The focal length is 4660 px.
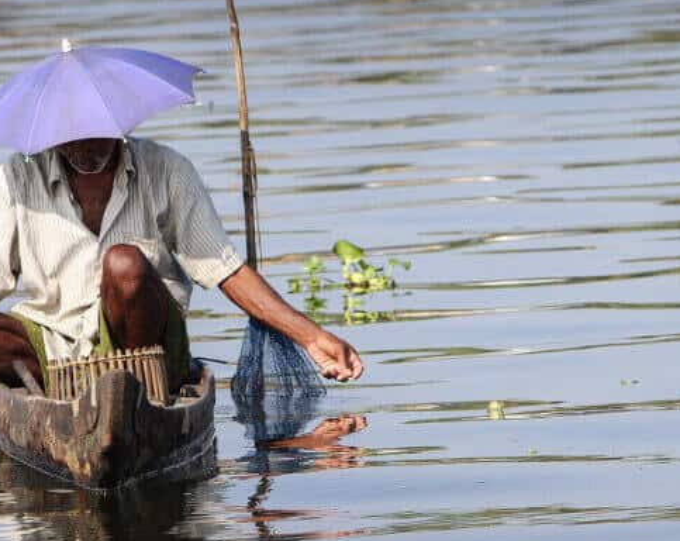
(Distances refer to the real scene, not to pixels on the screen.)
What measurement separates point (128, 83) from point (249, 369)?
218cm

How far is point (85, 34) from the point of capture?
3804 cm

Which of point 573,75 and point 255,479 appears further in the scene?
point 573,75

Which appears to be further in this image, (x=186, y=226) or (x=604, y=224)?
(x=604, y=224)

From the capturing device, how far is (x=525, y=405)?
53.0ft

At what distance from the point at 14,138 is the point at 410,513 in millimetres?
1962

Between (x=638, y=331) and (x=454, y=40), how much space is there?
1862 centimetres

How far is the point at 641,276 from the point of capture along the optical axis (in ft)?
66.7

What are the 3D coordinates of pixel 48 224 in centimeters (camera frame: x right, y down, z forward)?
(-94, -15, 1503)

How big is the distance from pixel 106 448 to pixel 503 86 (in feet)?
59.3

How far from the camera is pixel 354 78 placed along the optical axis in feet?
110

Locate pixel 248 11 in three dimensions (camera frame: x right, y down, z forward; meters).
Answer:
(-0.81, -2.29, 41.27)

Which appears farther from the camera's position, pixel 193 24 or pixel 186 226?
pixel 193 24

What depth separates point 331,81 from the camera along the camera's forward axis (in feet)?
109

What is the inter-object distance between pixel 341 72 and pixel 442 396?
57.3 ft

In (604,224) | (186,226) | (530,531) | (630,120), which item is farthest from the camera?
(630,120)

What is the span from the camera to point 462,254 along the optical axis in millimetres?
21708

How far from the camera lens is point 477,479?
14.2 meters

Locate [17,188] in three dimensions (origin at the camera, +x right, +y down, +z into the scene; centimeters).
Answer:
(-104, -26, 1497)

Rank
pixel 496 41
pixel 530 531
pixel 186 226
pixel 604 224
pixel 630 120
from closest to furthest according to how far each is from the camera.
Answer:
pixel 530 531
pixel 186 226
pixel 604 224
pixel 630 120
pixel 496 41

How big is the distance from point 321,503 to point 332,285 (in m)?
7.00

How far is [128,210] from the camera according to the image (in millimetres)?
15046

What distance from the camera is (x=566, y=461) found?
47.5ft
